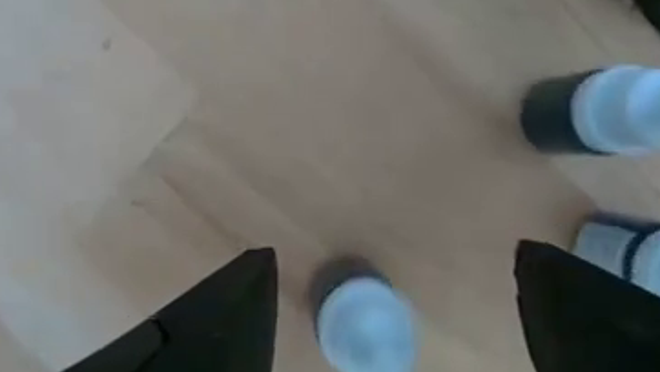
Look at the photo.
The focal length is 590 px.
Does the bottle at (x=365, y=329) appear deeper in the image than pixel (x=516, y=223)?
No.
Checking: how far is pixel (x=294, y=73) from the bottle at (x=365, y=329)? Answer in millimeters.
63 mm.
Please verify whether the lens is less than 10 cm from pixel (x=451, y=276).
No.
